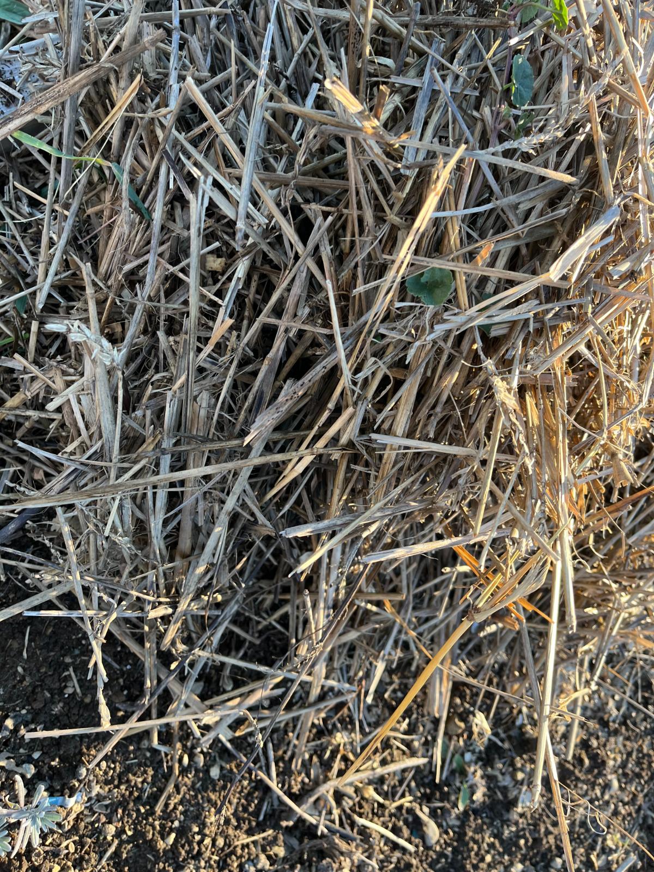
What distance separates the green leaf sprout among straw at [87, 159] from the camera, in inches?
16.9 in
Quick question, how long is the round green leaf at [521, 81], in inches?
0.9 in
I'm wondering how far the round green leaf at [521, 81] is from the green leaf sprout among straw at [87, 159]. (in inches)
8.4 in
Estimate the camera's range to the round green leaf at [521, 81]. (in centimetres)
41.1 cm
